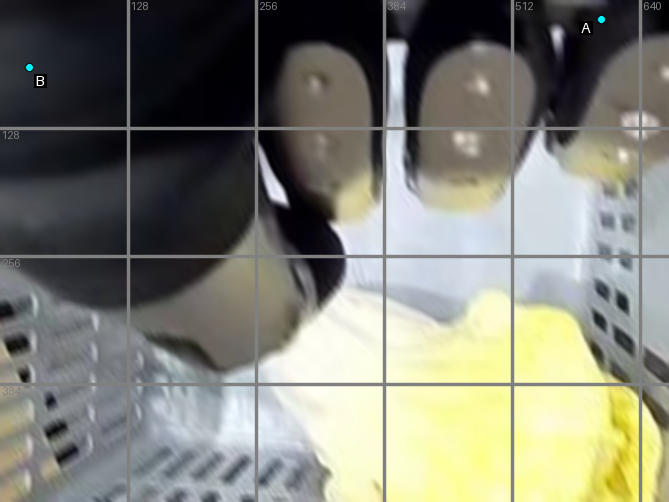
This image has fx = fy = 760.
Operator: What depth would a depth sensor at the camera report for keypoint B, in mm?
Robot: about 51mm
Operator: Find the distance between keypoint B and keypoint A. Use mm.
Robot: about 57mm
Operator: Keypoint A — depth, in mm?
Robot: about 79mm
